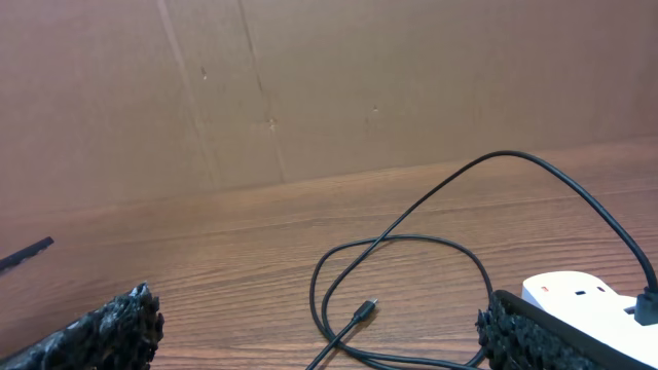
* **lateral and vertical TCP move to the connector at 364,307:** 3.6 centimetres to the right / 17.0 centimetres down
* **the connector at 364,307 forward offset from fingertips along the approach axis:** 17.0 centimetres
